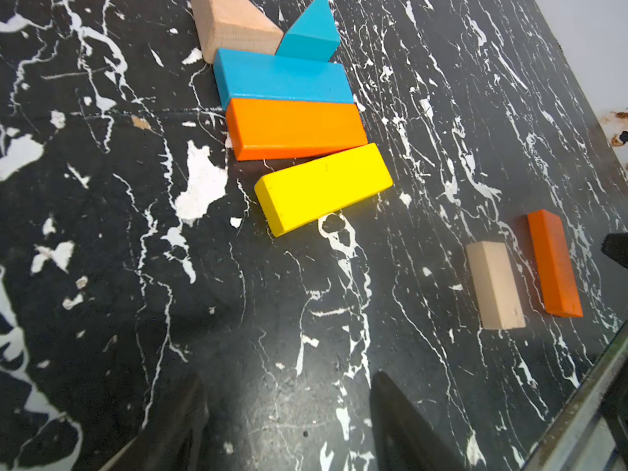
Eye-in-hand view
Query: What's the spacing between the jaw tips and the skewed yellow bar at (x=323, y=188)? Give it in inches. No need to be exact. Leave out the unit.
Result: 4
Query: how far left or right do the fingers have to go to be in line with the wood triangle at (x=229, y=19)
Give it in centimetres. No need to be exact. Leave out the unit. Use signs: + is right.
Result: -3
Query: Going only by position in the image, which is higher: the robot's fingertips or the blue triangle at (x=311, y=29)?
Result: The blue triangle at (x=311, y=29).
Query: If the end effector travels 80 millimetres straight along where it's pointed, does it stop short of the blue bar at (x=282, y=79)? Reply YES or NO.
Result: YES.
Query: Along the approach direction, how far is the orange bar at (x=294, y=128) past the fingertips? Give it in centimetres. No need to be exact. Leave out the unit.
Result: 11
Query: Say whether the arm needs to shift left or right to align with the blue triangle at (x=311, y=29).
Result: right
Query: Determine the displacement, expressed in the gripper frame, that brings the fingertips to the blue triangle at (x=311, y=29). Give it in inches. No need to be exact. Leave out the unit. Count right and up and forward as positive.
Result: (1, 4, 6)
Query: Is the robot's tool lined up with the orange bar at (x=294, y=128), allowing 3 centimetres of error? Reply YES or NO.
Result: NO.
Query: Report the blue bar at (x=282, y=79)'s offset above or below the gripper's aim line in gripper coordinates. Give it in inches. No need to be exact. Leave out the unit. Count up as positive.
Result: 3
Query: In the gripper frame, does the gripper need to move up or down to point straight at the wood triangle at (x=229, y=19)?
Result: up
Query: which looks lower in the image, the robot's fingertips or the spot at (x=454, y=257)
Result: The robot's fingertips.
